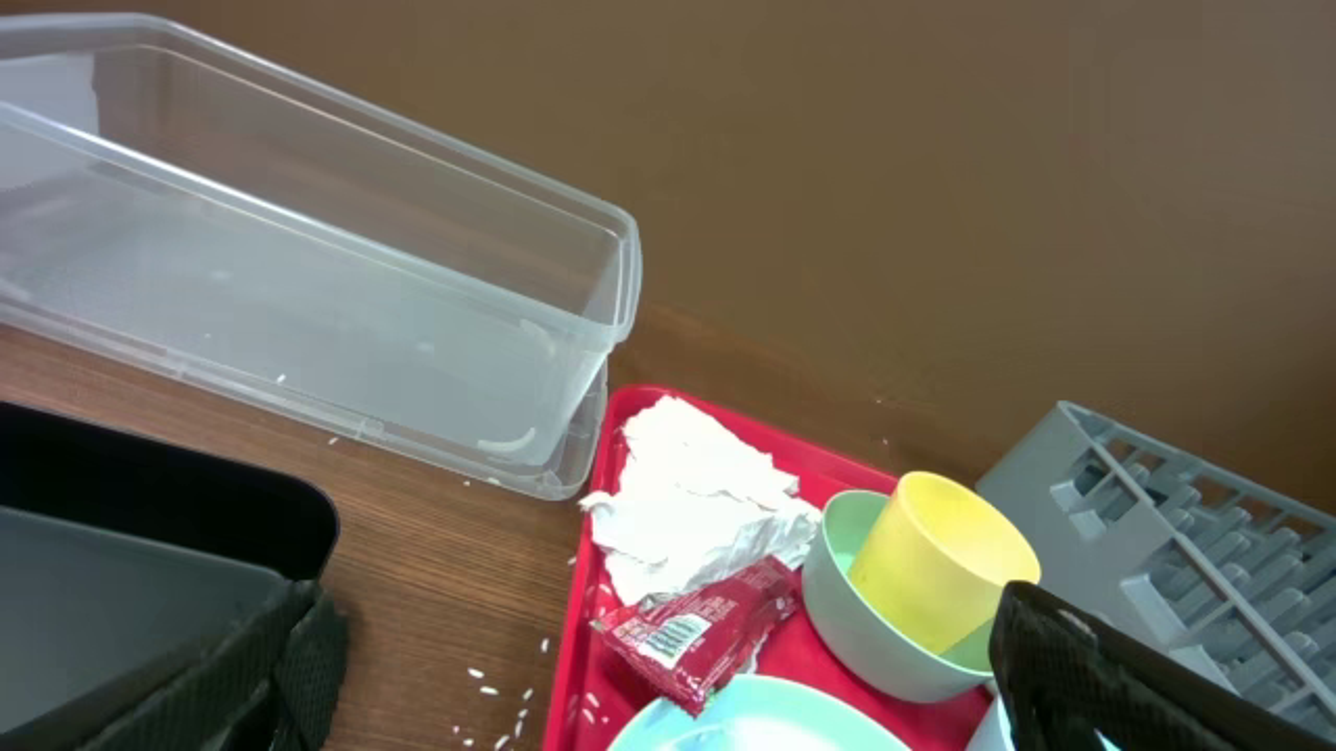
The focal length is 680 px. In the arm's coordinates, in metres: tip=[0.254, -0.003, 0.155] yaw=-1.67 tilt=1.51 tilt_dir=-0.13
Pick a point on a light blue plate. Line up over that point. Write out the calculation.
Light blue plate: at (767, 712)
Going straight down, the gripper lands: below the image
Error right in the image: about 0.118 m
Error up in the image: about 0.111 m
Image right, in the arm's axes = (cos(yaw), sin(yaw)) = (cos(-1.67), sin(-1.67)) = (-0.099, -0.995)
Image up, in the arm's axes = (-sin(yaw), cos(yaw)) = (0.995, -0.099)
Move = error right * image right + error up * image up = 0.118 * (-0.099, -0.995) + 0.111 * (0.995, -0.099) = (0.099, -0.128) m
Target = tip + move = (0.254, -0.003) + (0.099, -0.128) = (0.353, -0.131) m
Distance to move = sqrt(0.099^2 + (-0.128)^2) = 0.162 m
Already lined up (within 0.02 m)? 0.162 >= 0.02, so no
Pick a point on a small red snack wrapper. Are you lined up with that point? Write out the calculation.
Small red snack wrapper: at (683, 639)
Going straight down, the gripper lands: below the image
Error right in the image: about 0.072 m
Error up in the image: about 0.123 m
Image right, in the arm's axes = (cos(yaw), sin(yaw)) = (cos(-1.67), sin(-1.67)) = (-0.099, -0.995)
Image up, in the arm's axes = (-sin(yaw), cos(yaw)) = (0.995, -0.099)
Move = error right * image right + error up * image up = 0.072 * (-0.099, -0.995) + 0.123 * (0.995, -0.099) = (0.115, -0.084) m
Target = tip + move = (0.254, -0.003) + (0.115, -0.084) = (0.369, -0.087) m
Distance to move = sqrt(0.115^2 + (-0.084)^2) = 0.142 m
Lined up (within 0.02 m)? 0.142 >= 0.02, so no
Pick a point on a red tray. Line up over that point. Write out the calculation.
Red tray: at (623, 695)
Going straight down, the gripper lands: below the image
Error right in the image: about 0.056 m
Error up in the image: about 0.108 m
Image right, in the arm's axes = (cos(yaw), sin(yaw)) = (cos(-1.67), sin(-1.67)) = (-0.099, -0.995)
Image up, in the arm's axes = (-sin(yaw), cos(yaw)) = (0.995, -0.099)
Move = error right * image right + error up * image up = 0.056 * (-0.099, -0.995) + 0.108 * (0.995, -0.099) = (0.102, -0.066) m
Target = tip + move = (0.254, -0.003) + (0.102, -0.066) = (0.356, -0.069) m
Distance to move = sqrt(0.102^2 + (-0.066)^2) = 0.121 m
Already lined up (within 0.02 m)? 0.121 >= 0.02, so no
